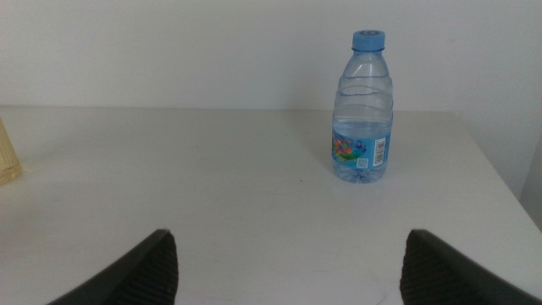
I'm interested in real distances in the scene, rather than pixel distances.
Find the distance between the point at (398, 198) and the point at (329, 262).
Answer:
12.8 cm
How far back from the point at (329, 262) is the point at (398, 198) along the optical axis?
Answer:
8.0 cm
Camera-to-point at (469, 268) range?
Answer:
9.0 cm
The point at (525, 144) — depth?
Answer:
63.4 cm
